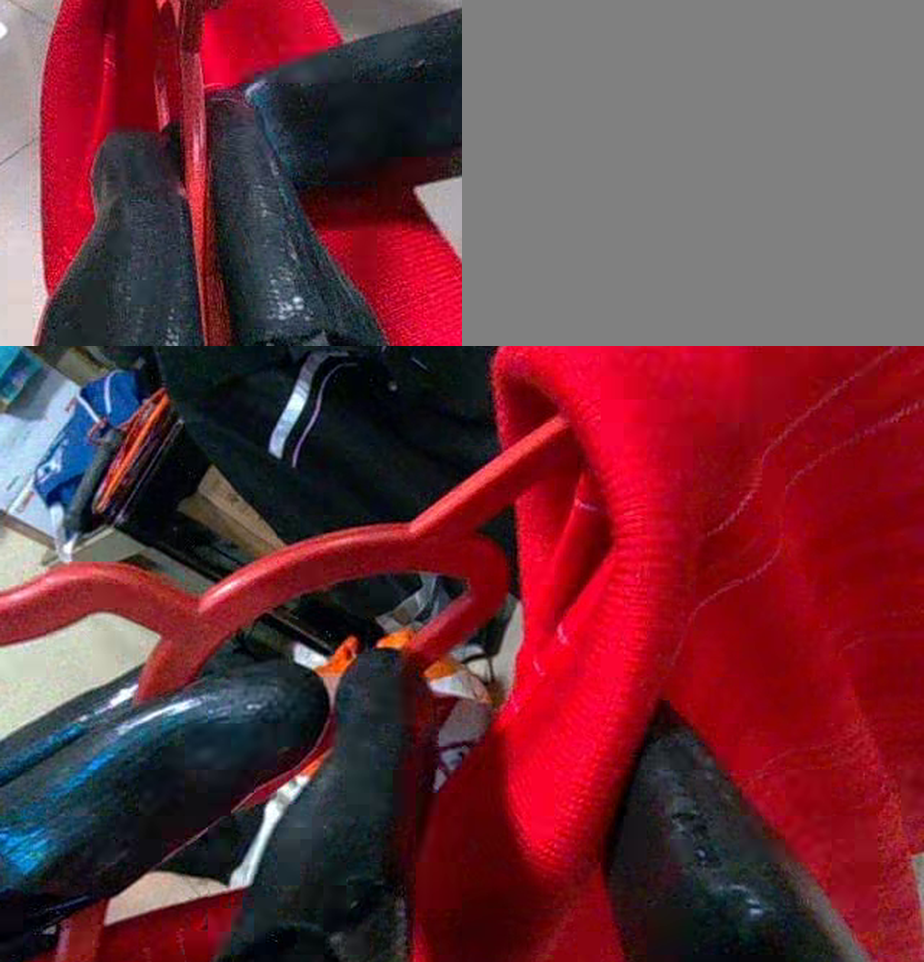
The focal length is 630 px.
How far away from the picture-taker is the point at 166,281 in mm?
63

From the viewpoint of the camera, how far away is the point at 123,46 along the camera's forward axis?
0.455ft

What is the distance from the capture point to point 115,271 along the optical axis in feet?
0.21

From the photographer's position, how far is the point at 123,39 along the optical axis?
13.8 centimetres

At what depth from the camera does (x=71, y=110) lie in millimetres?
142

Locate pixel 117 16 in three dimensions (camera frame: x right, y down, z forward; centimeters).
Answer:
(-2.5, -3.5, 13.6)

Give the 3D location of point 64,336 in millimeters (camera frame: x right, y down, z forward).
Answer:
(-16, 16, 60)

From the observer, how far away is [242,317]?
6.4cm

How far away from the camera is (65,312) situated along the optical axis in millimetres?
61

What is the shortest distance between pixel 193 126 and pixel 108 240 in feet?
0.07

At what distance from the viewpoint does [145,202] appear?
0.07m

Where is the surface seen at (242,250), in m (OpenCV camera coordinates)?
(0.001, 0.008, 0.068)

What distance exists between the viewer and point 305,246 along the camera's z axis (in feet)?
0.22
